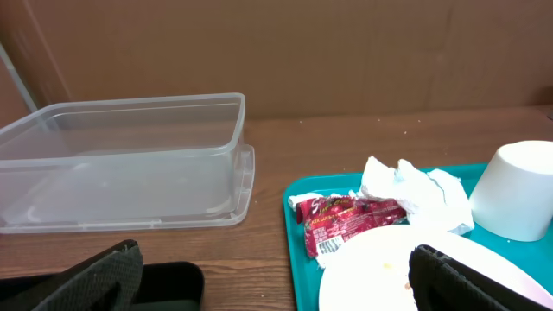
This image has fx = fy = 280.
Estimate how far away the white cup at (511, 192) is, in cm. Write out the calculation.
True size ~ 10.1 cm
Opposite edges: (511, 144), (511, 238)
Apparent size = 238 - 144 = 94 px
Distance = focal length * true size / apparent size = 280 * 10.1 / 94 = 30.1 cm
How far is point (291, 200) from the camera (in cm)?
33.4
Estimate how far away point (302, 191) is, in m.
0.373
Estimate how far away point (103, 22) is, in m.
0.526
